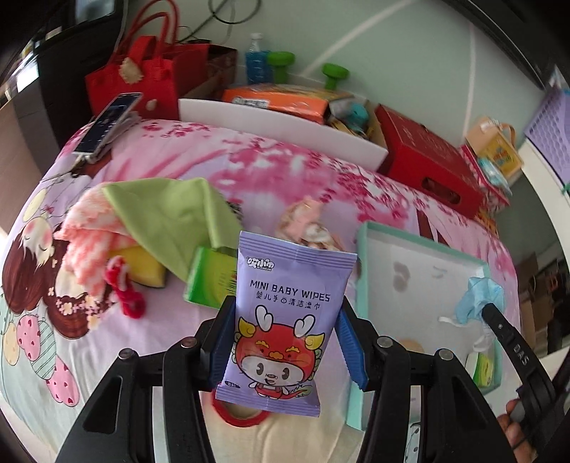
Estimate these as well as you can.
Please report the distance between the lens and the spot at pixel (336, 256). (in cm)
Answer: 11.1 cm
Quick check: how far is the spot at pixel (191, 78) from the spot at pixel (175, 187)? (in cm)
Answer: 32.7 cm
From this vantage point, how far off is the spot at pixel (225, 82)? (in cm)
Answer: 47.1 cm
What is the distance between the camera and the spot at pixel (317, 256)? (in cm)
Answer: 11.0 cm
